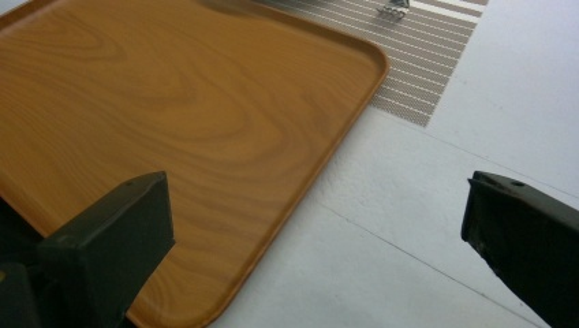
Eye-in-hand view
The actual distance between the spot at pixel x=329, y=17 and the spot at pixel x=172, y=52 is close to 0.160 metres.
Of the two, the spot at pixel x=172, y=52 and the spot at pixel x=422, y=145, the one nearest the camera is the spot at pixel x=422, y=145.
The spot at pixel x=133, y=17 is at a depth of 0.315 metres.
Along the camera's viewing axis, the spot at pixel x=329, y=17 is 0.303 metres out.
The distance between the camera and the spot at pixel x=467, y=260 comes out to 0.175 metres.
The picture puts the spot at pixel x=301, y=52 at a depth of 0.269 metres.
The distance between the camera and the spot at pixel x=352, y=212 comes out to 0.193 metres.
